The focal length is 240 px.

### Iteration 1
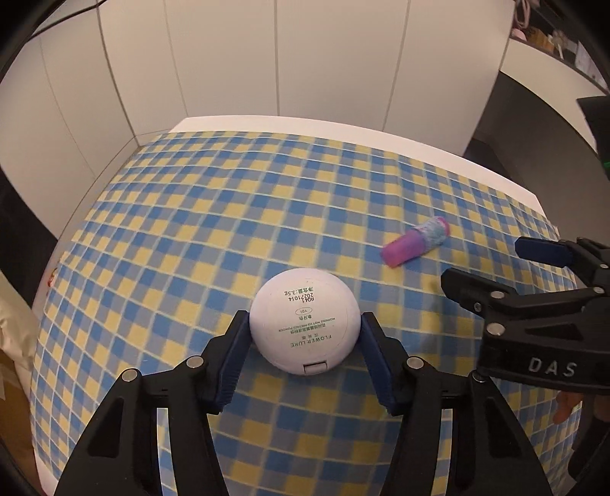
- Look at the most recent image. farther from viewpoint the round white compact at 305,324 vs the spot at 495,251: the spot at 495,251

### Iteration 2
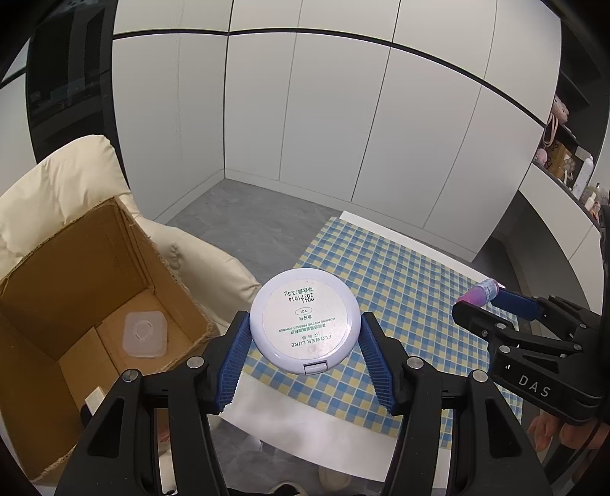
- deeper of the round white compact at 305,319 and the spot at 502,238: the spot at 502,238
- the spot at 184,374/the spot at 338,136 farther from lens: the spot at 338,136

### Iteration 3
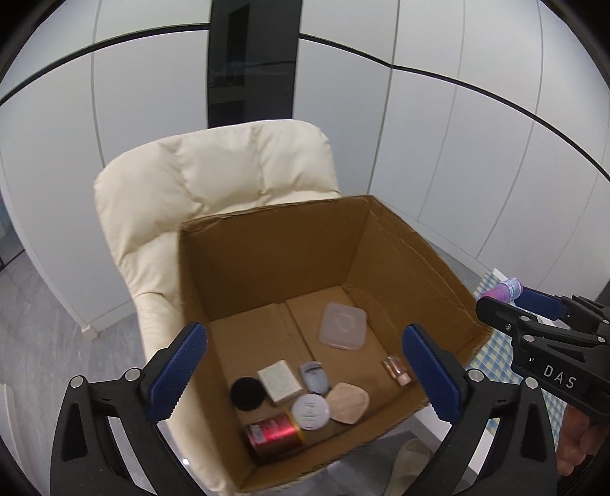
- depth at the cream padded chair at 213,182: 41.2 centimetres
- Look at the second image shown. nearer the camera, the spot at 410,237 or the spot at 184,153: the spot at 184,153
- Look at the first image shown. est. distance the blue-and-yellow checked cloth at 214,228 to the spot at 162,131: 128.6 centimetres
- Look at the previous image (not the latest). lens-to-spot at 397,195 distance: 122.4 centimetres
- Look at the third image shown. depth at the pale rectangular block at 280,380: 28.9 centimetres
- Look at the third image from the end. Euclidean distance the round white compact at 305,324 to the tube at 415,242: 8.8 centimetres
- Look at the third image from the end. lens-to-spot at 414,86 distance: 67.8 centimetres
